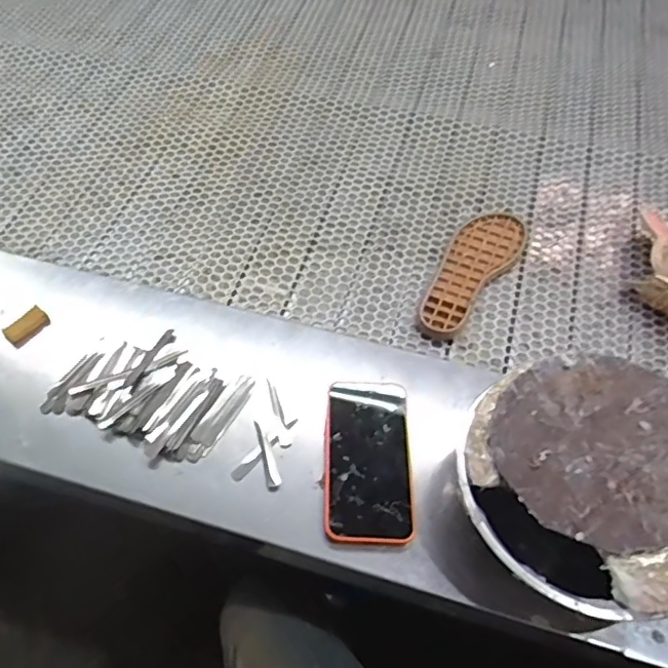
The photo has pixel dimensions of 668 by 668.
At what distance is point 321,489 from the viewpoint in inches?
20.28

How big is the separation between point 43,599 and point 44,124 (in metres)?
0.87

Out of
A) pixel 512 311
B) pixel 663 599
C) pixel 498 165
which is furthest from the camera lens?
pixel 498 165

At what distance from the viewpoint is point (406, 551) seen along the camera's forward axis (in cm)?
48.8

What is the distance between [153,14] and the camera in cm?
101.9

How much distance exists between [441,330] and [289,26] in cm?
65.7

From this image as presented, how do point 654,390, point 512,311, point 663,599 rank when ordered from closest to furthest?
point 663,599
point 654,390
point 512,311

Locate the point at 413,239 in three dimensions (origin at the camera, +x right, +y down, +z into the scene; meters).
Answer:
(0.099, -0.118, 0.764)

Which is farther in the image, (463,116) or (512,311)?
(463,116)

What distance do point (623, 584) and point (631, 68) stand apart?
0.86m

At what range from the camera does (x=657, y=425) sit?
51.3 centimetres

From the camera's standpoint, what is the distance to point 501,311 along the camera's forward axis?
0.70 metres

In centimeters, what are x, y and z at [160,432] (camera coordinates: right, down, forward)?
(-17.0, 9.7, 53.7)

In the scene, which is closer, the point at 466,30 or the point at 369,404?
the point at 369,404

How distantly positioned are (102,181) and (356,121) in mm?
379

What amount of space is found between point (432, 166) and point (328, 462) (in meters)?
0.49

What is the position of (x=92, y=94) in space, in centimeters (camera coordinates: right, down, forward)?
(-37.5, -36.4, 89.9)

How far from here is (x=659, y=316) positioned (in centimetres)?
69.7

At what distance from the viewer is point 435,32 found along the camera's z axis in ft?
3.37

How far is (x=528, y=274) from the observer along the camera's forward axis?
0.74 m

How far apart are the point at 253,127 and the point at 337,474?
1.866ft

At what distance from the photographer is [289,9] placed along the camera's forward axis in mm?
1055

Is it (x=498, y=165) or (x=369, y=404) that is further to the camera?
(x=498, y=165)
